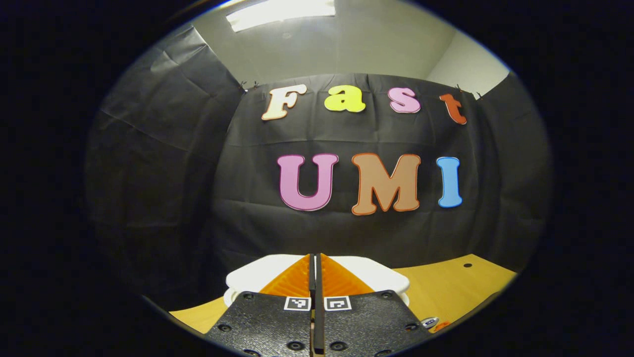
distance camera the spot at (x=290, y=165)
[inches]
29.5 in.
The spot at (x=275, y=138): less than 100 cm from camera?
Yep.
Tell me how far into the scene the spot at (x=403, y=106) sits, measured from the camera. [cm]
66.2 cm.
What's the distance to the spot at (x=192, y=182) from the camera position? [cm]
57.1 cm.
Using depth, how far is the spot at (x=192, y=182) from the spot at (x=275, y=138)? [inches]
19.8 in.
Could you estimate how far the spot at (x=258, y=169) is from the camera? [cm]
79.5 cm.
